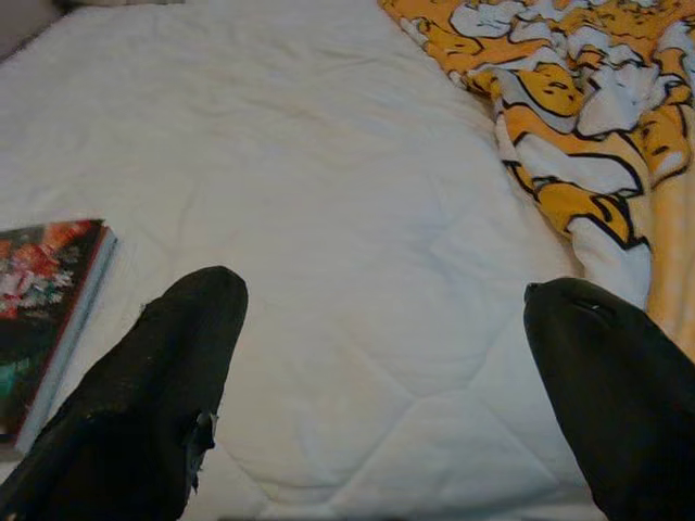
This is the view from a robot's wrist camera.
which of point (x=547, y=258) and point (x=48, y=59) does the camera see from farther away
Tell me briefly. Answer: Point (x=48, y=59) sits farther back.
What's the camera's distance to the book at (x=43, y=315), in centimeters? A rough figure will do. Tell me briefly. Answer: Depth: 33 centimetres.
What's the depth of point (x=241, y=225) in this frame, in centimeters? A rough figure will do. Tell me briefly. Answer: The camera is 41 centimetres from point (x=241, y=225).
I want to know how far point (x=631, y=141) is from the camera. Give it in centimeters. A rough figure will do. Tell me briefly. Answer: 38 centimetres or so.
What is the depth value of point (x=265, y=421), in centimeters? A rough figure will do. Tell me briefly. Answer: Point (x=265, y=421) sits about 29 centimetres away.
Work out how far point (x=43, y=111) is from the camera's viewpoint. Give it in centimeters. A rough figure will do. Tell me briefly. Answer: Roughly 60 centimetres from the viewpoint.
